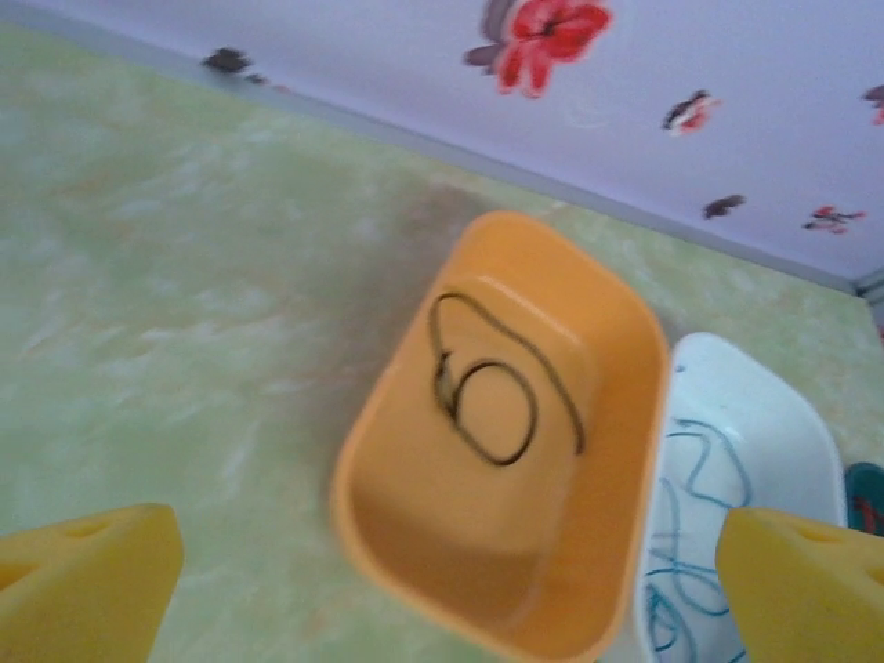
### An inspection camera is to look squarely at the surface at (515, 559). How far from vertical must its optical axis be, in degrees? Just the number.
1

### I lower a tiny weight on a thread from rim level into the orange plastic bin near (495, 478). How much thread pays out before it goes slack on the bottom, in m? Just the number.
0.06

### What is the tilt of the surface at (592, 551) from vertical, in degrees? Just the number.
6

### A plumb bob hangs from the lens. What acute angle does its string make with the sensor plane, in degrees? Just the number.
54

